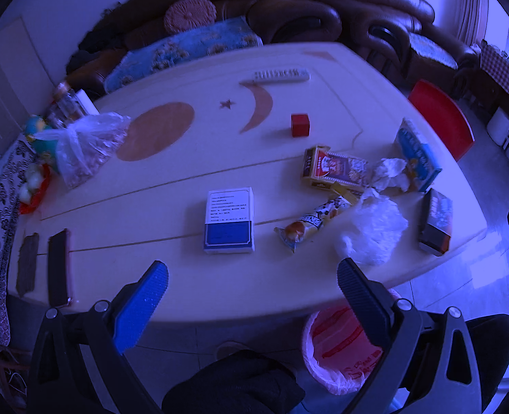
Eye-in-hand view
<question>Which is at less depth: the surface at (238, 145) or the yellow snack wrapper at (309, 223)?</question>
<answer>the yellow snack wrapper at (309, 223)</answer>
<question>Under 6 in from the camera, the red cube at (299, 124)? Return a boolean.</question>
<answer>false</answer>
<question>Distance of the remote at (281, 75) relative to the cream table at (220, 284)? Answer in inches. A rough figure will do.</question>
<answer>18 in</answer>
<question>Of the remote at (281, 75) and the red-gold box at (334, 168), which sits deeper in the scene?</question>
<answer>the remote</answer>
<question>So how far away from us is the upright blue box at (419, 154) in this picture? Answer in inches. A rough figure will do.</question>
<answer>10 in</answer>
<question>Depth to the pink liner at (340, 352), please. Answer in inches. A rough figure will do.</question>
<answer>19 in</answer>
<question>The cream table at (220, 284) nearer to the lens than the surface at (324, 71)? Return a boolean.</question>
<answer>true</answer>
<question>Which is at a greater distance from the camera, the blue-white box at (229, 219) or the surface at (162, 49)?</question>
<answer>the surface at (162, 49)</answer>
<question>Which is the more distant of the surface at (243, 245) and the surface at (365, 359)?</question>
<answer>the surface at (365, 359)</answer>
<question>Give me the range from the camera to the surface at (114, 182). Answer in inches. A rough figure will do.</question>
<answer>14 in</answer>
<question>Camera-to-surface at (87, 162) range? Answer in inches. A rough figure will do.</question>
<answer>14 in</answer>
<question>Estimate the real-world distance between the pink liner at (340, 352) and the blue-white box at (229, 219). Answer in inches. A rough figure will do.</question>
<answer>22 in</answer>
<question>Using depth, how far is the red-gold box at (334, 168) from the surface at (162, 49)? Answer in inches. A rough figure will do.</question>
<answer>48 in</answer>
